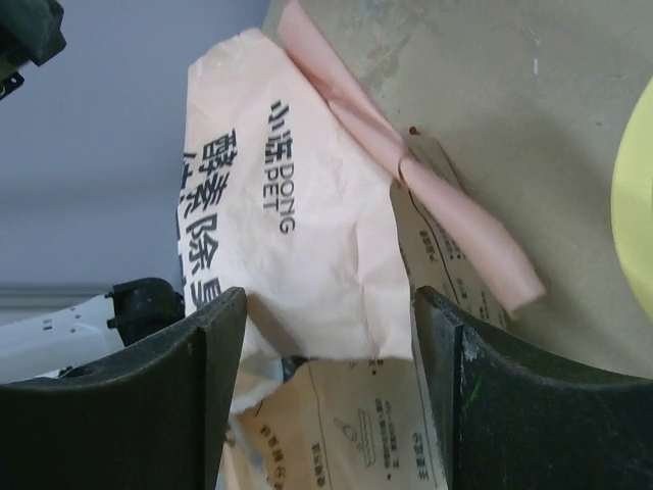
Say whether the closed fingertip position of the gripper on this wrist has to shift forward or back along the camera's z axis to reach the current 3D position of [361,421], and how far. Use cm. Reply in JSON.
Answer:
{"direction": "forward", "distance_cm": 3.2}

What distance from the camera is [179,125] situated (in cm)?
63.2

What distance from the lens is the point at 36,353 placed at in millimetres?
423

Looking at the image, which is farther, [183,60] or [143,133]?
[143,133]

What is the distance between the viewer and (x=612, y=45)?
0.641 feet

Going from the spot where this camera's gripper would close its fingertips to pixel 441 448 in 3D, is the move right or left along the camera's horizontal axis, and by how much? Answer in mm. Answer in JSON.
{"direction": "right", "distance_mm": 33}

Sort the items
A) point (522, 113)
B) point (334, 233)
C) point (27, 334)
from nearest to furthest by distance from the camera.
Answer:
point (334, 233) < point (522, 113) < point (27, 334)

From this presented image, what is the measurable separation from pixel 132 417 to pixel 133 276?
0.831 meters

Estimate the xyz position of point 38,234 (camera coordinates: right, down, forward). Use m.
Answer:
(-0.493, -0.027, 0.661)

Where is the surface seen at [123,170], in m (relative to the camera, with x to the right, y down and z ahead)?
(-0.341, -0.129, 0.647)

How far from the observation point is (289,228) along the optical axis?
0.150 meters

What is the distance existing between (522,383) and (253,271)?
0.105 meters

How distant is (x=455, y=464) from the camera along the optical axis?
101 millimetres

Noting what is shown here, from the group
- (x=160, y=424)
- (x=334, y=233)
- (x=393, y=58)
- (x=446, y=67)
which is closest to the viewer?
(x=160, y=424)

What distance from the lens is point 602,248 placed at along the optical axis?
0.195m

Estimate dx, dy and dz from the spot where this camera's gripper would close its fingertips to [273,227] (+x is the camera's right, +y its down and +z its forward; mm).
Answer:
(-21, -25, 4)

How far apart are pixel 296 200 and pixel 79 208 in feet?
2.146

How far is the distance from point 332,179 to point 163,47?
0.525 meters

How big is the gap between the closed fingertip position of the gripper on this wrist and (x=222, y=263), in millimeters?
45

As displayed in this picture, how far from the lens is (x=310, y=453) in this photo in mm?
178

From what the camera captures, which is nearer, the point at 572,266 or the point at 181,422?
the point at 181,422

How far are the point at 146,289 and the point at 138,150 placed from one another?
0.267 m

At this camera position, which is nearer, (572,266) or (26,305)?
(572,266)

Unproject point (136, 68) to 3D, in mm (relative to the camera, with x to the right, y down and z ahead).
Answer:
(-274, -252, 551)

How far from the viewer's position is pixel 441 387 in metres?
0.114

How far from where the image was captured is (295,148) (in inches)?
6.47

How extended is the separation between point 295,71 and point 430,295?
0.117m
